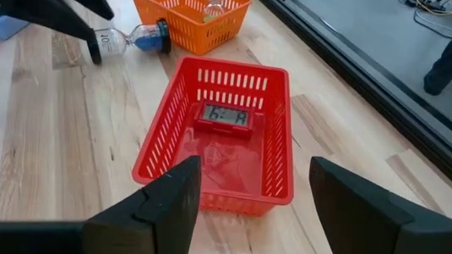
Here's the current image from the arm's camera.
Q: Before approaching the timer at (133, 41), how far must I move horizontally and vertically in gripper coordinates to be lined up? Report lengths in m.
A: Left by 0.14 m and up by 0.03 m.
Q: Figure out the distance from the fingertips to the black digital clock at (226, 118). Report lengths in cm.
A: 18 cm.
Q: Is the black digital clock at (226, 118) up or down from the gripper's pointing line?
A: Down.
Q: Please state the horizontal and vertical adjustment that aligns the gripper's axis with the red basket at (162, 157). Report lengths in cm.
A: Left by 7 cm and down by 6 cm.
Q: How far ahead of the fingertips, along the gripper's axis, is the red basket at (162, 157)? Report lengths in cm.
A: 11 cm.
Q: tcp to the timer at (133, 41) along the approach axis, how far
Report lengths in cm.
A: 29 cm.
